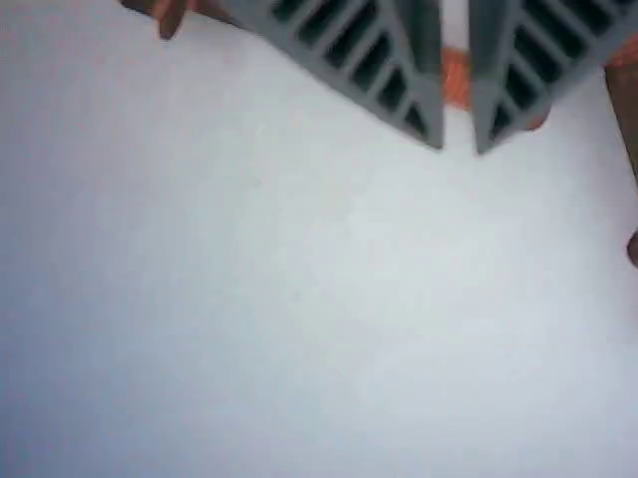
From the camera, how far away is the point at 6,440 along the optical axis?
0.194 meters

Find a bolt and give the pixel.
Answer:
(456, 80)
